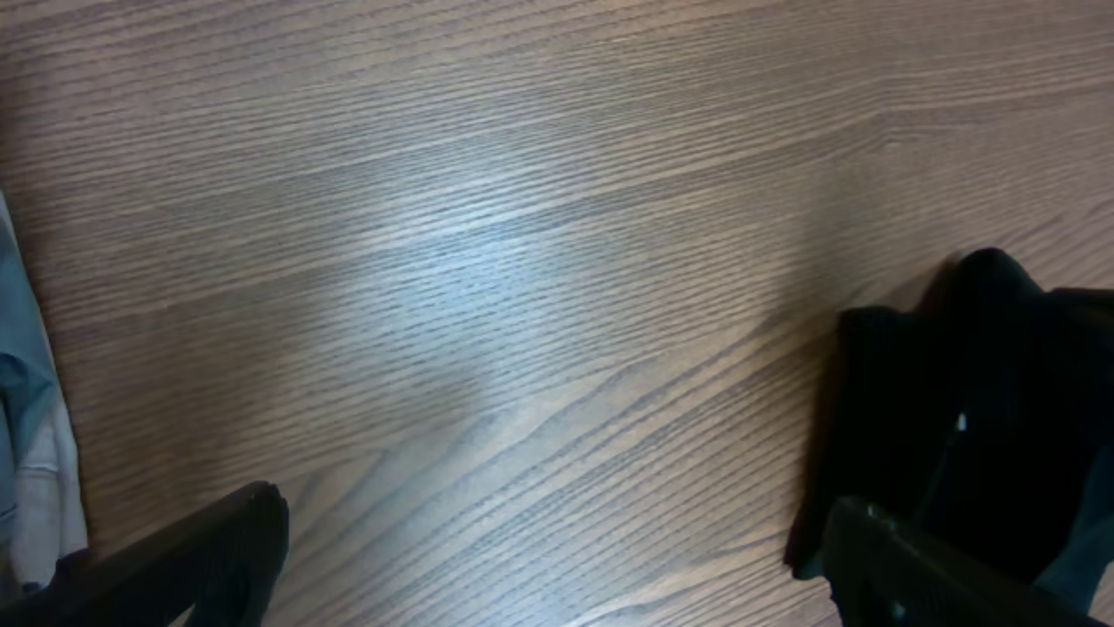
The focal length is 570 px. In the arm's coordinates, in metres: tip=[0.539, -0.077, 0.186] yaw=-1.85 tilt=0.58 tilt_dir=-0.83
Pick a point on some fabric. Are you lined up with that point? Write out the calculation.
Fabric: pixel (40, 493)
Where the gripper would land: (430, 393)
Error right in the picture ≈ -0.139 m
Error up in the picture ≈ -0.030 m
Picture right, in the arm's axes = (cos(yaw), sin(yaw)) = (cos(-1.85), sin(-1.85)) = (-0.276, -0.961)
Picture up, in the arm's axes = (-sin(yaw), cos(yaw)) = (0.961, -0.276)
Move = error right × picture right + error up × picture up = -0.139 × (-0.276, -0.961) + (-0.030) × (0.961, -0.276) = (0.010, 0.142) m
Target = tip + move = (0.539, -0.077) + (0.010, 0.142) = (0.549, 0.065) m
Length of the move = √(0.010² + 0.142²) = 0.142 m
Lined up (within 0.02 m)? 0.142 ≥ 0.02, so no
